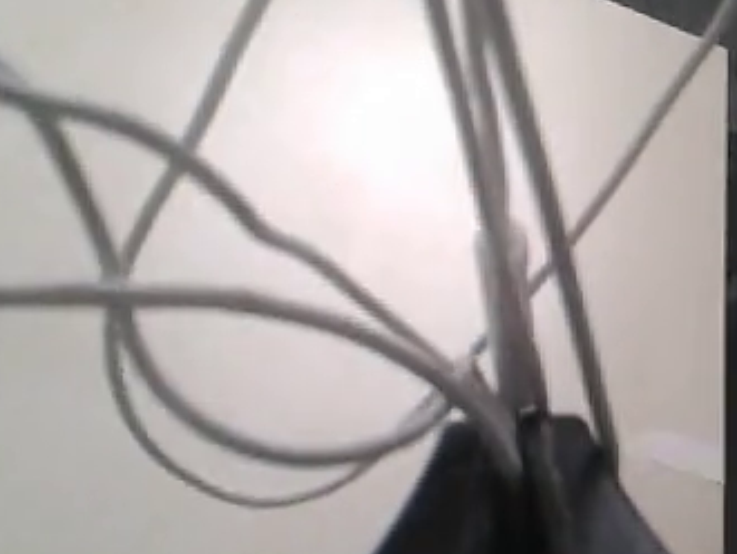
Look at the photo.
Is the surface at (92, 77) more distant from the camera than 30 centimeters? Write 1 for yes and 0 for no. 1
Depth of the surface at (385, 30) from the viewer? 58.7 centimeters
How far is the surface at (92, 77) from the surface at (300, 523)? 23.0 centimeters
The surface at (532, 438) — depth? 11.1 centimeters
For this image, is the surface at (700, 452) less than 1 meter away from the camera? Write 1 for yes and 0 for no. 1
